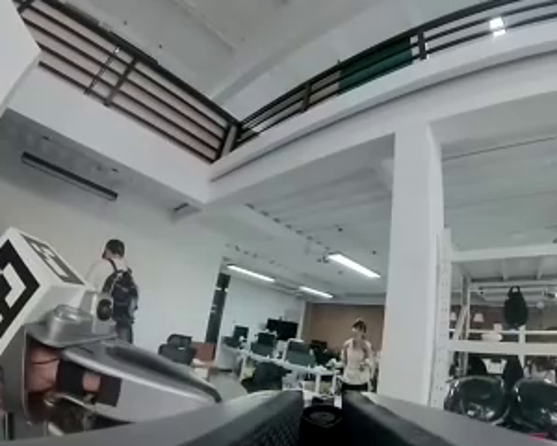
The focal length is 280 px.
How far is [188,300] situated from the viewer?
174.54 inches

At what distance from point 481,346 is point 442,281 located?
0.353m

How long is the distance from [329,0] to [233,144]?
2136 mm

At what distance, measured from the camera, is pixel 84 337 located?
195 mm

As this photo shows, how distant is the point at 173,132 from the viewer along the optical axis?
342.8 cm

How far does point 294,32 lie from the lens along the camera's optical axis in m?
3.214

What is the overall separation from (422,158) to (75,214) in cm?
418.4

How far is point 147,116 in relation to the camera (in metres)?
3.244

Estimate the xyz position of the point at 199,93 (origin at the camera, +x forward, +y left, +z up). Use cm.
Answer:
(369.2, 107.4, 173.3)

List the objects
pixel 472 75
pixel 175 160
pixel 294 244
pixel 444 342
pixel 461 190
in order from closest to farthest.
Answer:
pixel 444 342, pixel 472 75, pixel 461 190, pixel 175 160, pixel 294 244

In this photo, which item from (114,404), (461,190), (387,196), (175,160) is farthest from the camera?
(175,160)

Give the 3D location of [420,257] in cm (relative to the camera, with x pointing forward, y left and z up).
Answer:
(120.0, -66.2, -15.0)

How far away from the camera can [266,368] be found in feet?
7.109

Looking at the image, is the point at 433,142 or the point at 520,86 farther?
the point at 433,142

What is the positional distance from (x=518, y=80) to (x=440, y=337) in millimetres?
1403

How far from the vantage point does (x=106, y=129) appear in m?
2.921

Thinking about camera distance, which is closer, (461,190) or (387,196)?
(461,190)

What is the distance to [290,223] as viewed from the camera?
4.186 meters

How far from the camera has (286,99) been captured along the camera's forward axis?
330.3 centimetres

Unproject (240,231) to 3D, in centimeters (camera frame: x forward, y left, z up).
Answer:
(486.4, 65.5, -13.8)

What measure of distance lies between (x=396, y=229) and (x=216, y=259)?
3978 mm

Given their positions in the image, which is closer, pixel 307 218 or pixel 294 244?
pixel 307 218

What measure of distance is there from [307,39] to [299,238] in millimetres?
2823
